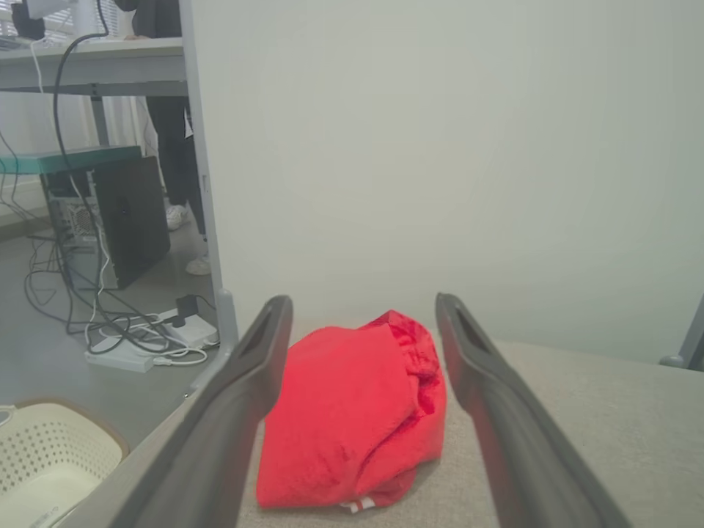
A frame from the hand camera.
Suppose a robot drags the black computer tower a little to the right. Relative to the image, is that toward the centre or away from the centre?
Toward the centre

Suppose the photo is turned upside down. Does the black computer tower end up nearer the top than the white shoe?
No

